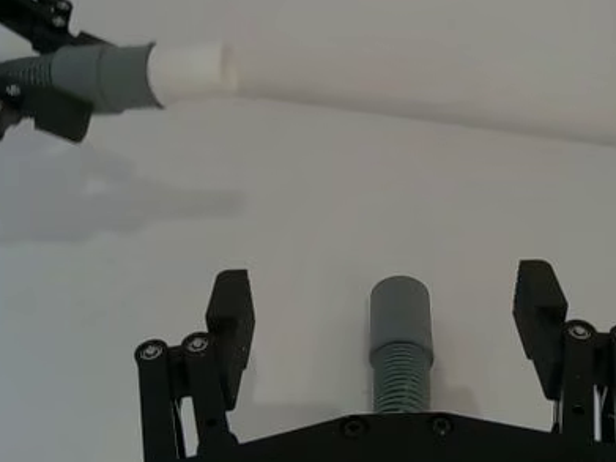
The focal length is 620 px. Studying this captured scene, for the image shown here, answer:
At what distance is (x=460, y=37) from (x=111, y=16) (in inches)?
11.05

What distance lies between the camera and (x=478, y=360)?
0.994ft

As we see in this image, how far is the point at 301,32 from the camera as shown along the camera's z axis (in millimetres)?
452

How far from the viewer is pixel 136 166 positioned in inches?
17.31

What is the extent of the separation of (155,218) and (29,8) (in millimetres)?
174

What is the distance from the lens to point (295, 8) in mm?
441

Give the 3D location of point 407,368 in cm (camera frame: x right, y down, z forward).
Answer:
(4.0, 5.5, 24.9)

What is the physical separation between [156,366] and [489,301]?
0.224 metres

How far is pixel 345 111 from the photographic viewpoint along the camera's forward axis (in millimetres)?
472

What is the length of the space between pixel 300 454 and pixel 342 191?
0.298 metres

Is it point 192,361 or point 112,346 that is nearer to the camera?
point 192,361

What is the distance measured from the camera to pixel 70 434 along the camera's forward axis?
29.7 centimetres

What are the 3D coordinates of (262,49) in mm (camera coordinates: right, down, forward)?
(-35, -139, 474)

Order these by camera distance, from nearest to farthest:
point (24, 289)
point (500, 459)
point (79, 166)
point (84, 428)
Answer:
point (500, 459)
point (84, 428)
point (24, 289)
point (79, 166)

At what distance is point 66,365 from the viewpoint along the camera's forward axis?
1.065 feet

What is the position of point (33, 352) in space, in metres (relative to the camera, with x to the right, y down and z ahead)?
(-0.140, 0.062, 0.332)

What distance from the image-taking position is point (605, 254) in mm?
345

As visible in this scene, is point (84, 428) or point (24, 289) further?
point (24, 289)

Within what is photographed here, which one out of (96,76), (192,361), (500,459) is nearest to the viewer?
(500,459)

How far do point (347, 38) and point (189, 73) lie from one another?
0.243 metres

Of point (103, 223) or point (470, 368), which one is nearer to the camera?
point (470, 368)

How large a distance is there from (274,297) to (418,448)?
237mm

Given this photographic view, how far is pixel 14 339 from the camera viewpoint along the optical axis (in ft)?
1.112
